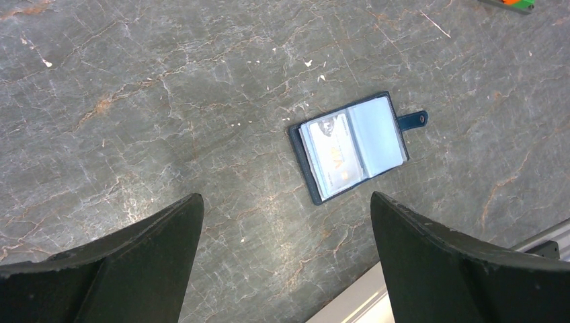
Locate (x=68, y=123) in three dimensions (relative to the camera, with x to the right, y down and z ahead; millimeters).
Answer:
(-209, -37, 272)

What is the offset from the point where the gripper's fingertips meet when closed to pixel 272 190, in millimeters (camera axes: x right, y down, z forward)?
(-18, 15, 195)

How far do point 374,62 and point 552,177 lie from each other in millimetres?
443

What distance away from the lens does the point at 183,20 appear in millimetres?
309

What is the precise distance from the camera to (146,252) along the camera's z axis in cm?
8.9

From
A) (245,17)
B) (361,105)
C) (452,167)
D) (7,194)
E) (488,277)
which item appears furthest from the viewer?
(452,167)

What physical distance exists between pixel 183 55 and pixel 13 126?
0.165 meters

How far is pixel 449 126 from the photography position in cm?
44.9

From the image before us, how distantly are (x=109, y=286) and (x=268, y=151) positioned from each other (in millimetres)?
276

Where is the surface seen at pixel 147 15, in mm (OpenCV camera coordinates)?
(-146, -151, 296)

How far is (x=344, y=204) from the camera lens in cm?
38.0

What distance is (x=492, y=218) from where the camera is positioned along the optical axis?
1.591ft

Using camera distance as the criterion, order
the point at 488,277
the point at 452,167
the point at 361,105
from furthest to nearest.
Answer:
the point at 452,167 > the point at 361,105 > the point at 488,277

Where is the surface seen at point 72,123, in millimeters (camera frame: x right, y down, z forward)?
(-206, -37, 273)

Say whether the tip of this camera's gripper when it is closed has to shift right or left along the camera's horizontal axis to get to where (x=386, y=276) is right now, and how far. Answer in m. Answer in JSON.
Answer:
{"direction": "right", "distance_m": 0.044}

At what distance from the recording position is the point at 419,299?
0.093 metres

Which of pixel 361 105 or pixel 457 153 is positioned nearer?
pixel 361 105

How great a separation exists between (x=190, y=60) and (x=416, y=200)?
0.354 m

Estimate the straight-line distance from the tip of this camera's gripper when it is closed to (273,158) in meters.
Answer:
0.198

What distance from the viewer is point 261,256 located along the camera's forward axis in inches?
13.39

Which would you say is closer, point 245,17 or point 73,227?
point 73,227

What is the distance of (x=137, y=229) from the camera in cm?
9.6

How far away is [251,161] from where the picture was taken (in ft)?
1.101

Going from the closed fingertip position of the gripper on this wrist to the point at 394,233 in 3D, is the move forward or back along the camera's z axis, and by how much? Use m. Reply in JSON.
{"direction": "back", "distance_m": 0.034}

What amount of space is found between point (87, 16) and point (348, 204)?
0.352 m

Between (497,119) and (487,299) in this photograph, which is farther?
(497,119)

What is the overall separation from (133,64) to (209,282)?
243mm
